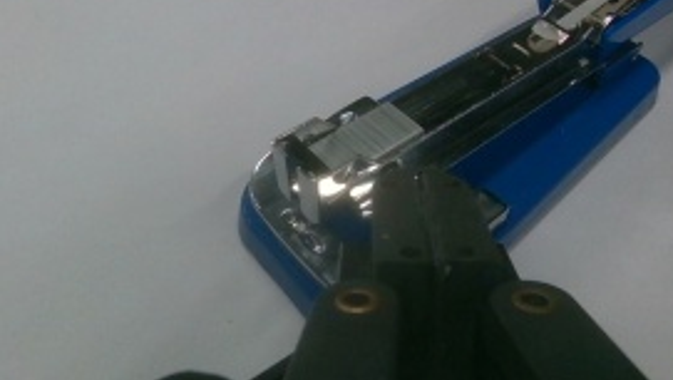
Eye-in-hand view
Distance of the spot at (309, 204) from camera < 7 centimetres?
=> no
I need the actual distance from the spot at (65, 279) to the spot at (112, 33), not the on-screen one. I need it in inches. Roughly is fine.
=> around 4 inches
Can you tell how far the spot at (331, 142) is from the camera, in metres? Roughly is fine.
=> around 0.11 metres
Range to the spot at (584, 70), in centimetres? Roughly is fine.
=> around 15 centimetres
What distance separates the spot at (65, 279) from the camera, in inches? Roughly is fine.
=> around 6 inches
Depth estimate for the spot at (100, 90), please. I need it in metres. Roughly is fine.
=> around 0.18 metres
